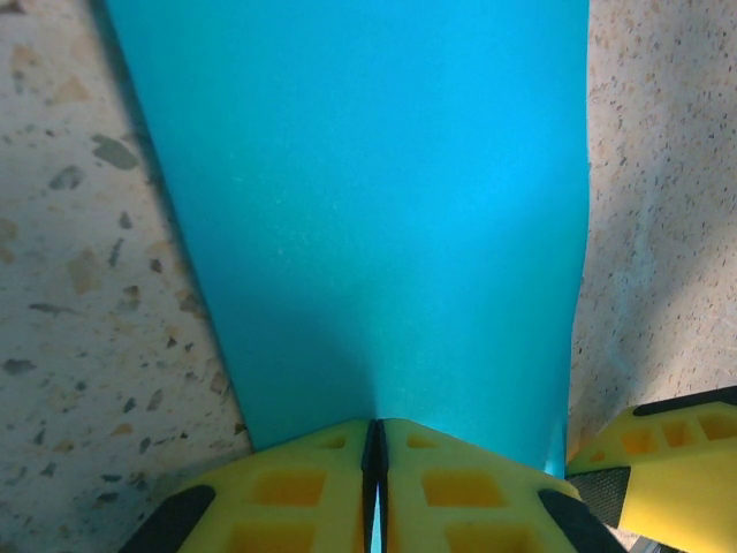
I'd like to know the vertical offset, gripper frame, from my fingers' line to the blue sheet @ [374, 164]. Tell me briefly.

The blue sheet is 55mm up.

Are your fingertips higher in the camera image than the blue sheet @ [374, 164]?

No.

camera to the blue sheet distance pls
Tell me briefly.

I'd estimate 76mm.

